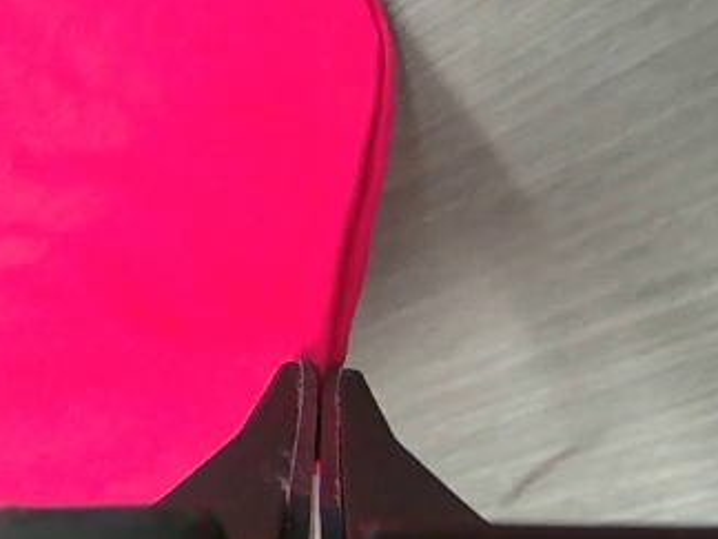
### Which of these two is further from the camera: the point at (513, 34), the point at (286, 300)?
point at (286, 300)

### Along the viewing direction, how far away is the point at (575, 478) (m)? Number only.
0.221

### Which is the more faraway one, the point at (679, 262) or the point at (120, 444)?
point at (120, 444)

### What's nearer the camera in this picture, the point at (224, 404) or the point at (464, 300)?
point at (464, 300)

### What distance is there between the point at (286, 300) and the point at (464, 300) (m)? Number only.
0.049

